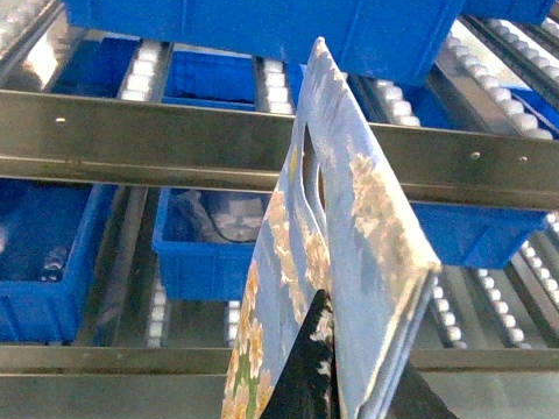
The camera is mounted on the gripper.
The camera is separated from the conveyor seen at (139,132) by 43.4 cm.
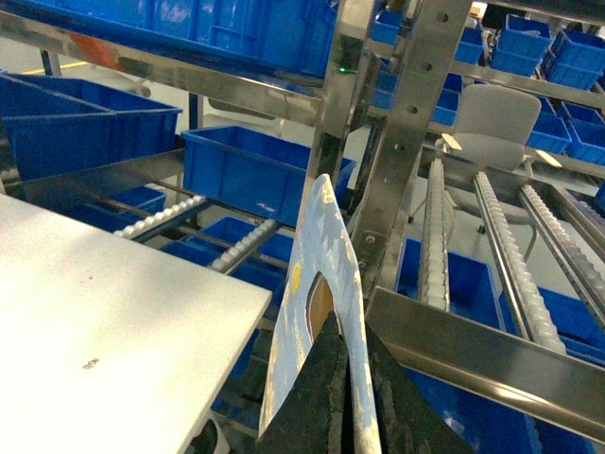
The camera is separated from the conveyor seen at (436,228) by 74.0 cm.
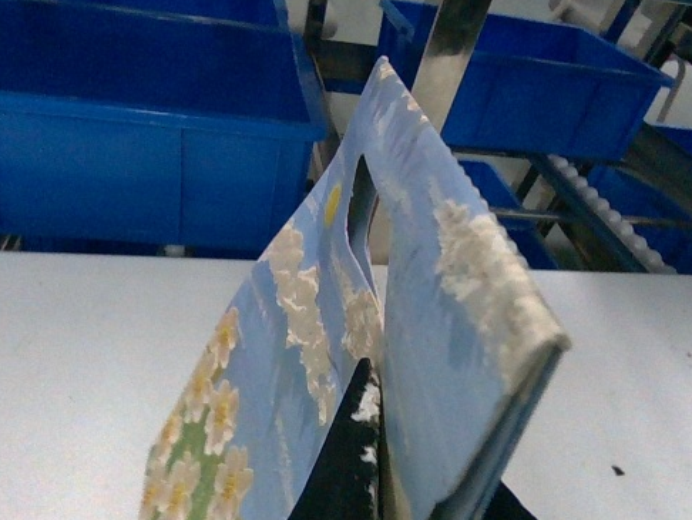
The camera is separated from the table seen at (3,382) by 45.0 cm.
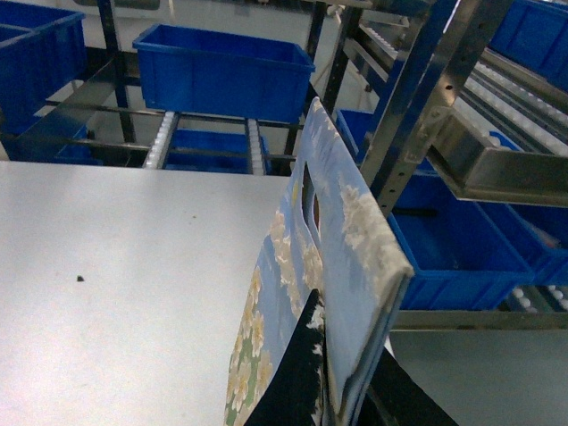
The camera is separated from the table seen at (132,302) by 46.5 cm.
